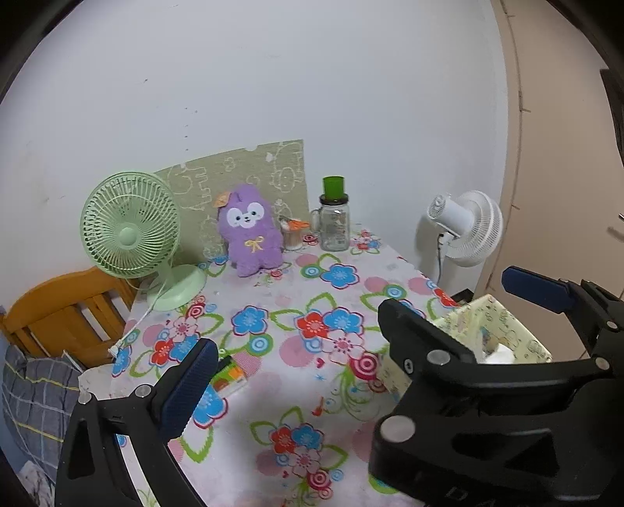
Taking 12 cm as the threshold, is the spot at pixel 123,197 beyond it from the camera? Answer: yes
Tell me how far into the scene the spot at pixel 429,134 sits, measured from the camera. Answer in cm. Answer in a sentence. Answer: The distance from the camera to the spot at pixel 429,134 is 67.7 cm.
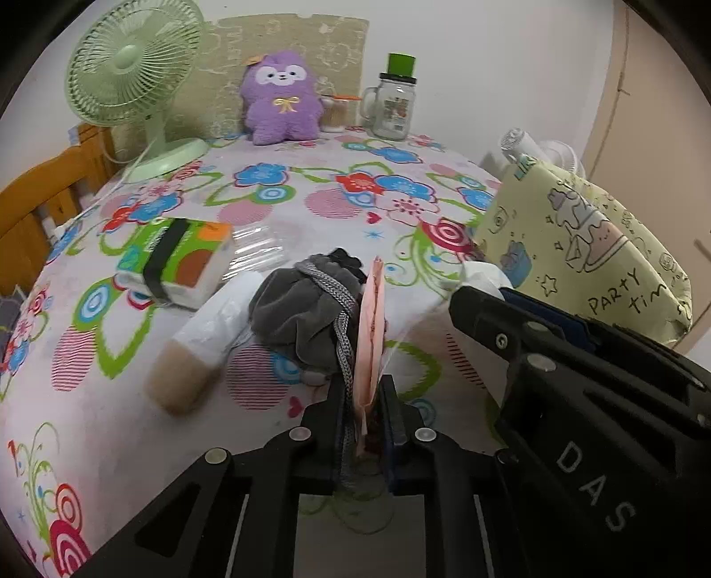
Taking 6 cm as the threshold, is the spot at pixel 177,305 beyond it from the camera? Answer: yes
Tell me how far into the scene the spot at pixel 370,148 sits, measured from the camera. Answer in cm. Answer in a sentence. Answer: The distance from the camera to the spot at pixel 370,148 is 39.5 cm.
